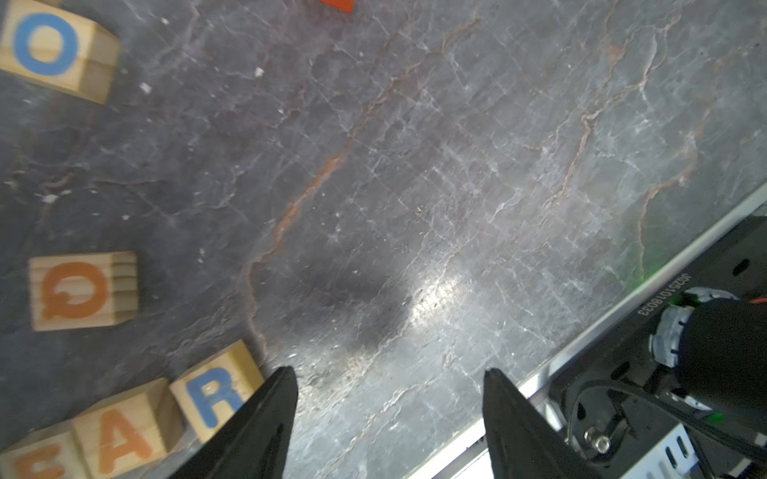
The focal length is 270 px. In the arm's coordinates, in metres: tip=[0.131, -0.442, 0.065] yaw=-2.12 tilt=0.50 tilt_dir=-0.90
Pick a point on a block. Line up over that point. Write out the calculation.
Block: at (124, 440)
Going straight down, the gripper lands at: (369, 329)
Error right in the picture: about -0.110 m
Error up in the picture: about -0.036 m
Picture right, in the arm's axes = (cos(yaw), sin(yaw)) = (cos(-2.12), sin(-2.12)) = (-0.522, -0.853)
Picture up, in the arm's axes = (-sin(yaw), cos(yaw)) = (0.853, -0.522)
Move = error right * picture right + error up * picture up = -0.110 * (-0.522, -0.853) + (-0.036) * (0.853, -0.522) = (0.027, 0.113) m
Goal = tip + move = (0.131, -0.442) + (0.027, 0.113) = (0.158, -0.329) m
Length of the move = sqrt(0.027^2 + 0.113^2) = 0.116 m
Lined up before moving (within 0.02 m)? 0.116 >= 0.02, so no
